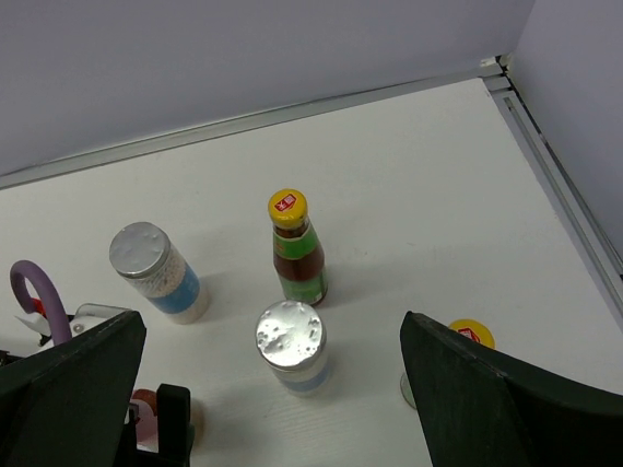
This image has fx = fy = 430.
[request] Would a 13cm slot accommodate the silver-lidded bottle at (143, 254) widthwise? (yes/no)
[reply] Yes.
[request] What would you say the width of the yellow cap at (286, 205) is in cm?
[reply] 3.0
[request] The silver-lidded bottle at (143, 254) — depth in cm?
[reply] 40.4
